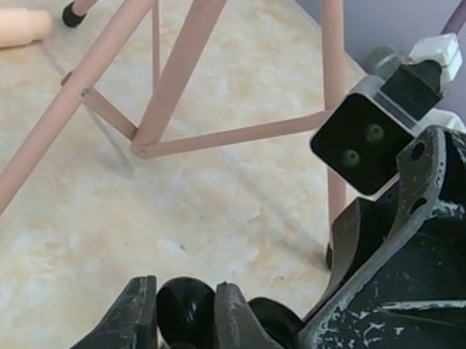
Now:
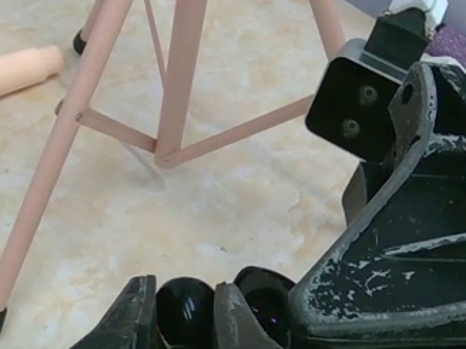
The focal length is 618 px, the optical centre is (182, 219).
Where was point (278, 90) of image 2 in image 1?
[253, 103]
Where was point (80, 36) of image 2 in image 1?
[72, 8]
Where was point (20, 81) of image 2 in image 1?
[4, 40]
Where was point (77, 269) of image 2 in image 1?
[38, 241]
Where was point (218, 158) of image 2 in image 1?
[189, 158]
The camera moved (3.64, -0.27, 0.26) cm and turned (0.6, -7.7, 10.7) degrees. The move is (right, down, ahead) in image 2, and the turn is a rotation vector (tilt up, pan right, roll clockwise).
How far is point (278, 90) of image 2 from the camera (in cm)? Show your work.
Same point in image 1: (253, 103)
Lens distortion: small
Without the rotation = (253, 103) rotated by (-0.6, 7.7, -10.7) degrees = (315, 88)
Shift in x = 315 - 278 = 37 px
Pixels from centre = 315 - 182 = 133 px
Depth = (focal length · move right - pixels from centre · move ahead) / shift = (618 · 3.64 - 133 · 0.26) / 37 = (2249.52 - 34.58) / 37 = 2214.94 / 37 = 59.9 cm
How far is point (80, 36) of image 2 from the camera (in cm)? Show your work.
Same point in image 1: (72, 8)
Lens distortion: small
Without the rotation = (72, 8) rotated by (-0.6, 7.7, -10.7) degrees = (120, 35)
Shift in x = 120 - 80 = 40 px
Pixels from centre = 120 - 182 = -62 px
Depth = (focal length · move right - pixels from centre · move ahead) / shift = (618 · 3.64 - (-62) · 0.26) / 40 = (2249.52 - (-16.12)) / 40 = 2265.64 / 40 = 56.6 cm
